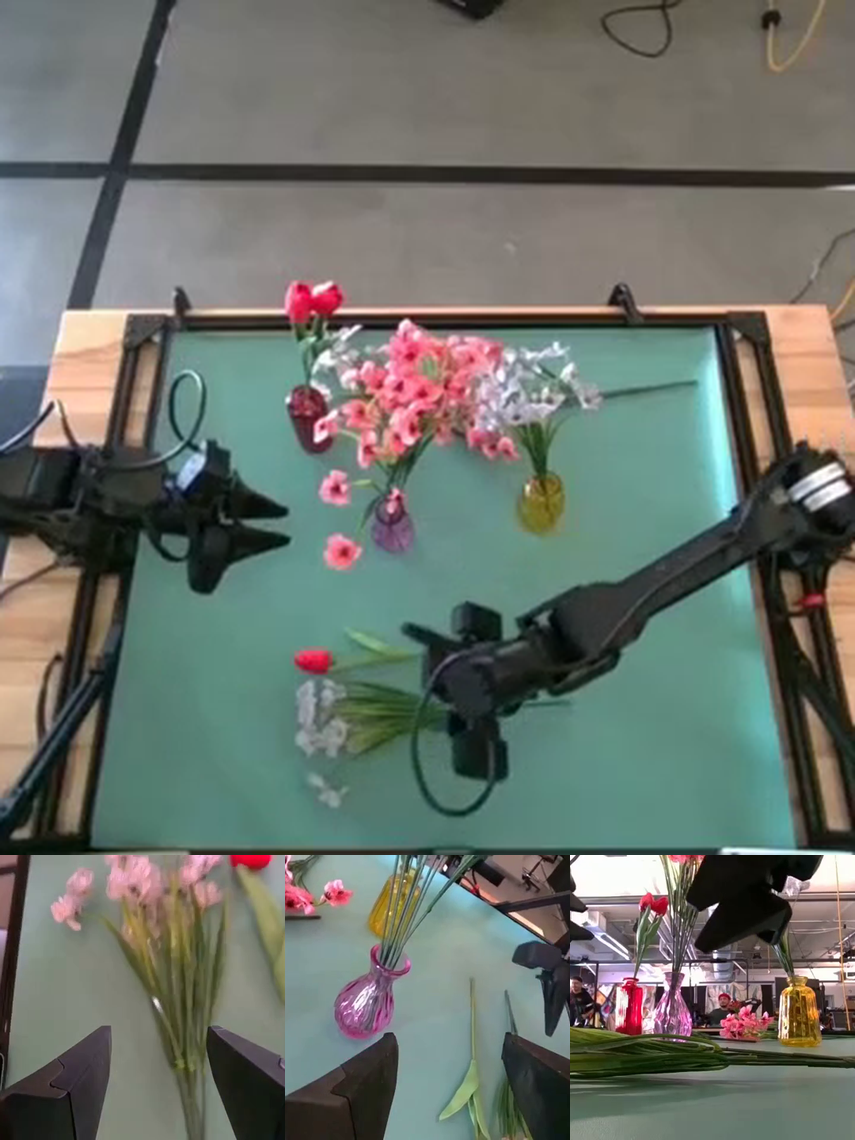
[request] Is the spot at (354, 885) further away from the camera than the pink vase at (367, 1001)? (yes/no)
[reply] yes
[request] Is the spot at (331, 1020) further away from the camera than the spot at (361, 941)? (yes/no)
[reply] no
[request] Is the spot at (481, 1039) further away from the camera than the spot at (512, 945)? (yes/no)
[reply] no
